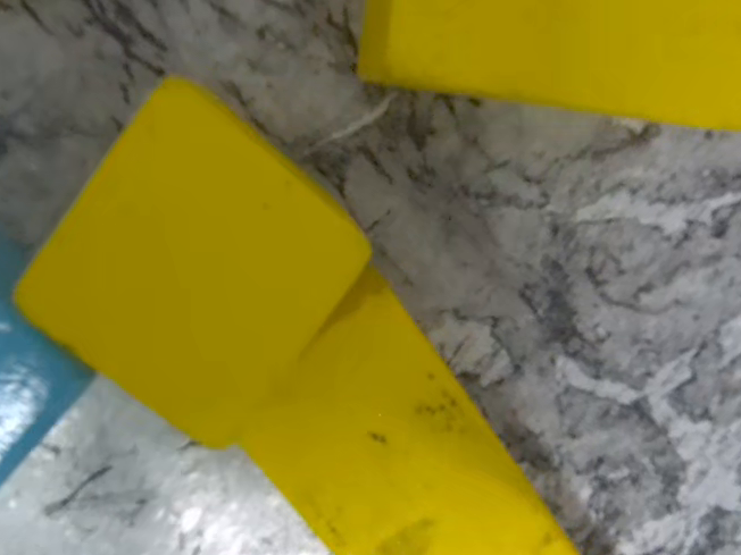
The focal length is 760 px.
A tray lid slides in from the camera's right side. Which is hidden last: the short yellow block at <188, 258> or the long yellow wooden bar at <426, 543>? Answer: The short yellow block.
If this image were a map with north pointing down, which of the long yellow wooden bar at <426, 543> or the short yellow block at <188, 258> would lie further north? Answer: The long yellow wooden bar.
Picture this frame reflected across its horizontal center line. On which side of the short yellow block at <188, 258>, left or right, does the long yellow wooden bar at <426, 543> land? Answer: Right.
